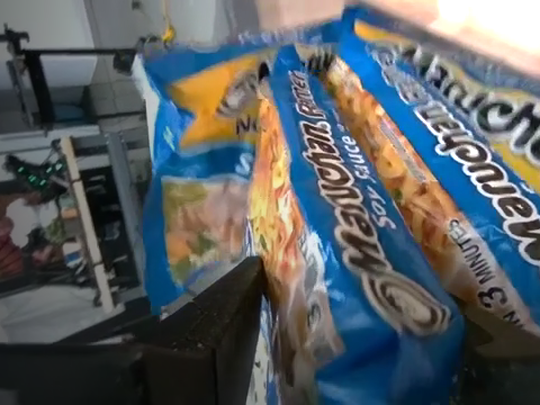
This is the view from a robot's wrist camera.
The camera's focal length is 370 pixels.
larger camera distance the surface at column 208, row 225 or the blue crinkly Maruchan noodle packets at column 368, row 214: the surface at column 208, row 225
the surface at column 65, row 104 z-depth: 350 centimetres
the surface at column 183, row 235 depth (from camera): 15 centimetres
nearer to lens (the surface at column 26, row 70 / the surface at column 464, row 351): the surface at column 464, row 351
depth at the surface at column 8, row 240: 310 centimetres
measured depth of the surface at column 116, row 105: 331 centimetres
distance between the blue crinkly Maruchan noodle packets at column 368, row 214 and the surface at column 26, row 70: 289 centimetres
